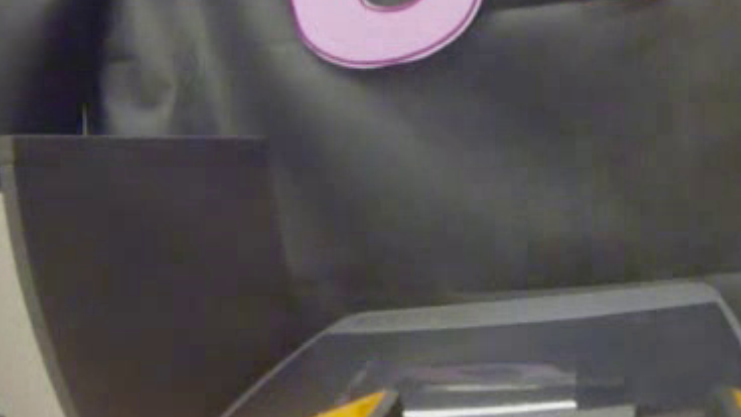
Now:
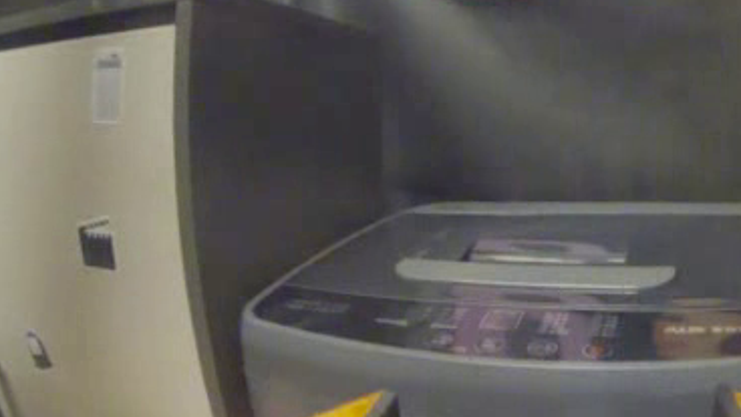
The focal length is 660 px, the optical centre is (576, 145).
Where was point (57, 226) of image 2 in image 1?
out of view
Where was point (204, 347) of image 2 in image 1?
out of view
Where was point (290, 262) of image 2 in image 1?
out of view
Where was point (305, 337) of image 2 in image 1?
out of view
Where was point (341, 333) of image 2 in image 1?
out of view
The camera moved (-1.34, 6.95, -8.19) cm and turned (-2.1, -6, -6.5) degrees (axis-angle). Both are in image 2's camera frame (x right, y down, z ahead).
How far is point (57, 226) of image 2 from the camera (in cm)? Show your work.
Same point in image 1: out of view, so can't triangulate
Depth by eye ≈ 38.1 cm
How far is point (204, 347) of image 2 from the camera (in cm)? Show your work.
Same point in image 1: out of view, so can't triangulate
Depth by eye ≈ 37.2 cm
